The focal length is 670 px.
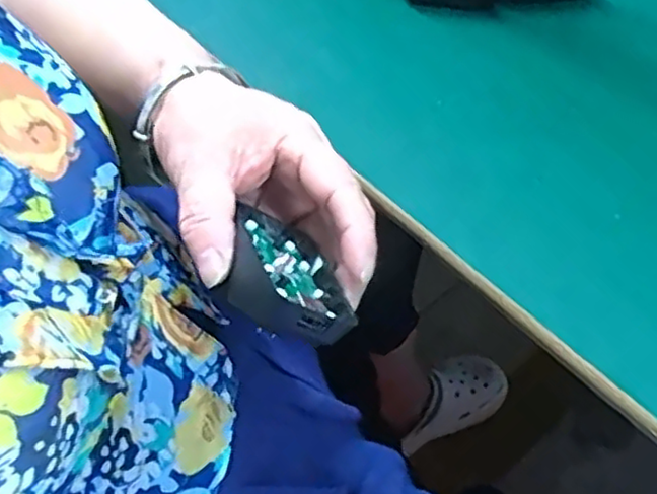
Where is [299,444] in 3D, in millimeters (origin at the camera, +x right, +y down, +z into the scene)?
(-17, 138, 477)

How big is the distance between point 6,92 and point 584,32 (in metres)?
0.35

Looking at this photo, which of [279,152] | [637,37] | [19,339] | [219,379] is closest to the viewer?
[19,339]

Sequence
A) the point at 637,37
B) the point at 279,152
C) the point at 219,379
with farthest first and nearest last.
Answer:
the point at 637,37
the point at 219,379
the point at 279,152

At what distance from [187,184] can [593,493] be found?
0.90 meters

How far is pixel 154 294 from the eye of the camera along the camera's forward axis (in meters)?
0.36

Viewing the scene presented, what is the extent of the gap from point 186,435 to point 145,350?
50 mm

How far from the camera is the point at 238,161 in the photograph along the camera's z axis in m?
0.29

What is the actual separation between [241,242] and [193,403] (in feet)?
0.43

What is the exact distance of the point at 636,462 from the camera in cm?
95.2

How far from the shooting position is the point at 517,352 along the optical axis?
106.5cm

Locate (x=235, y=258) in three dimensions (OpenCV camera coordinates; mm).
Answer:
(-34, 4, 268)

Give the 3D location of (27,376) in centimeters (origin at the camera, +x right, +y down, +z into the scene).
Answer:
(-9.8, 4.3, 24.5)

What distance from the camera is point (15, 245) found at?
0.25m

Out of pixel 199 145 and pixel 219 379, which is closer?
pixel 199 145

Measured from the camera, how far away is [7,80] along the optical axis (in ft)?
0.88

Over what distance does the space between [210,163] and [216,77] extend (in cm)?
5.1

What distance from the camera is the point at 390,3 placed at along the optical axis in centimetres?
48.2

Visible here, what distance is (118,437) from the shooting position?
0.33 meters

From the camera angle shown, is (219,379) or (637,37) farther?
(637,37)

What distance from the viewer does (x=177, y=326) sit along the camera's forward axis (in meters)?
0.36

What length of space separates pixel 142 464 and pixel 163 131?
15.7 cm
